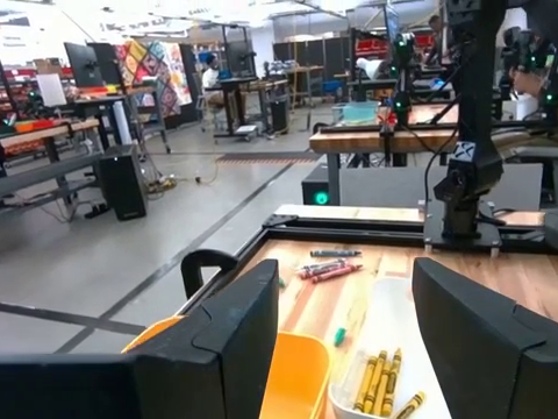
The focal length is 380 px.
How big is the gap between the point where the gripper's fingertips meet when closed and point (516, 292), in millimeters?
519

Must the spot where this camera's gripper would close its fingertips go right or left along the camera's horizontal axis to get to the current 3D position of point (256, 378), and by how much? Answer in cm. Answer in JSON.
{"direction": "left", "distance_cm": 2.5}

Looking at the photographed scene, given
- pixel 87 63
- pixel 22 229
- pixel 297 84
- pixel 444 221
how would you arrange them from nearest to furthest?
1. pixel 444 221
2. pixel 22 229
3. pixel 87 63
4. pixel 297 84

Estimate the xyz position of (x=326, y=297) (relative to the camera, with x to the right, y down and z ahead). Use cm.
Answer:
(7.2, 13.2, 56.1)

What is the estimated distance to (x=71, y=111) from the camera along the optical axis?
12.428 ft

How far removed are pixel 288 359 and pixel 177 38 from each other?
19.478 ft

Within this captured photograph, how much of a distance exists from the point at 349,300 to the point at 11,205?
3.880 meters

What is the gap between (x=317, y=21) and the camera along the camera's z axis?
5.262 metres

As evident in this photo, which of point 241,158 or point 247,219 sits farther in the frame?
point 241,158

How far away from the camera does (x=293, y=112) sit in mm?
5911

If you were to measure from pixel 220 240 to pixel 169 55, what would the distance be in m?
3.922

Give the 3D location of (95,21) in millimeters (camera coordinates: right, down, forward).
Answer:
(-2377, -2455, 5151)

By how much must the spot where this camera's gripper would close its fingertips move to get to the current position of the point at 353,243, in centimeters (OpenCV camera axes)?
(12.3, 4.5, 59.9)

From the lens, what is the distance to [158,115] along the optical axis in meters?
5.594

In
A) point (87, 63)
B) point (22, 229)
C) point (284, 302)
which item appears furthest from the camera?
point (87, 63)

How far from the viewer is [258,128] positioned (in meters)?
5.919

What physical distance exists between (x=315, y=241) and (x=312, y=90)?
520.1 cm

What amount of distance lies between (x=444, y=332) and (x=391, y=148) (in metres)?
1.628

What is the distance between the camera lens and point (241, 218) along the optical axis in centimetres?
316.0

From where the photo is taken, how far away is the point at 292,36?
5.371 metres

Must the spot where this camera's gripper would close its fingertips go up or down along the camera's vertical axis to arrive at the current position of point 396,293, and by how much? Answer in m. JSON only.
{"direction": "down", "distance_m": 0.081}

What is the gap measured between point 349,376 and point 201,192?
3636 millimetres

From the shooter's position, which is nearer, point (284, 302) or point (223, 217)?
point (284, 302)

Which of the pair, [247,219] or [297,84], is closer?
[247,219]

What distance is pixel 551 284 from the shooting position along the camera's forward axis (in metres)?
0.509

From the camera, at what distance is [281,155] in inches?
196.80

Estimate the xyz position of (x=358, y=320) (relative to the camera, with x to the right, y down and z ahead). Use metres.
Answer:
(0.108, 0.150, 0.501)
